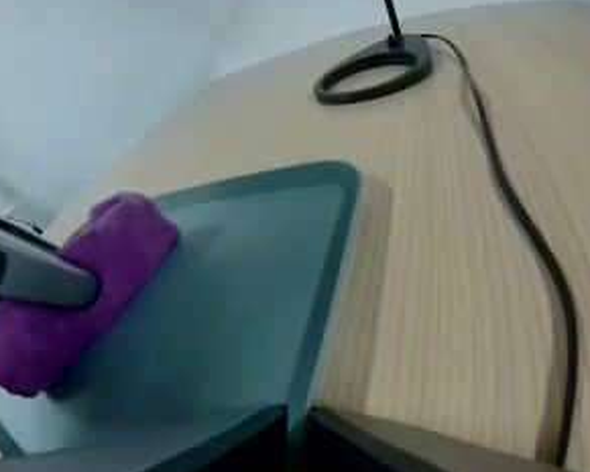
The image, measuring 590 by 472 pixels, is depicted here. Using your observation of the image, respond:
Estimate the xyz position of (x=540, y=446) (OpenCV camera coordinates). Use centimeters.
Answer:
(7.4, 6.2, 6.4)

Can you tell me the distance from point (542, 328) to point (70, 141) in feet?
4.863

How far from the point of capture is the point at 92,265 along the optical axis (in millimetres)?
168

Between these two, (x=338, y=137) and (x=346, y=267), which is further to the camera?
(x=338, y=137)

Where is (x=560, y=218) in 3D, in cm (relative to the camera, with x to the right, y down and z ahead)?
(12.5, -1.1, 11.7)

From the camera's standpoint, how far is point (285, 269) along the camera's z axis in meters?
0.160

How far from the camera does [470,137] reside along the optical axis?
0.190 meters

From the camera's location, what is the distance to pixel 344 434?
0.077m

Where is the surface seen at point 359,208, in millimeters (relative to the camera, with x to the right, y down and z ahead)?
(37, -16, 174)

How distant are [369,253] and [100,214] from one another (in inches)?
6.65

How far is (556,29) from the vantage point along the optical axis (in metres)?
0.303

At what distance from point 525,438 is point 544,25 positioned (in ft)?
1.773

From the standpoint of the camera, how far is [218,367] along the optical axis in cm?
13.4

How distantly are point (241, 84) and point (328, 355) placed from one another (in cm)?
63.6

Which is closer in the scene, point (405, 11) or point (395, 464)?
point (395, 464)

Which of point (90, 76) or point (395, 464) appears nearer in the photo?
point (395, 464)

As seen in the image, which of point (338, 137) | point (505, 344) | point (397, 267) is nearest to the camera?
point (505, 344)

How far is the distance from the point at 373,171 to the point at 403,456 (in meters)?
0.173

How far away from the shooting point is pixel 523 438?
2.66 inches

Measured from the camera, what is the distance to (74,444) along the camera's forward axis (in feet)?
0.426

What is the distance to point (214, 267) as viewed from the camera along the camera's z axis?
0.183 m

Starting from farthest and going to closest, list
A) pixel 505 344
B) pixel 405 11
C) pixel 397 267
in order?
pixel 405 11, pixel 397 267, pixel 505 344

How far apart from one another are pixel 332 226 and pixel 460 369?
10.2 centimetres
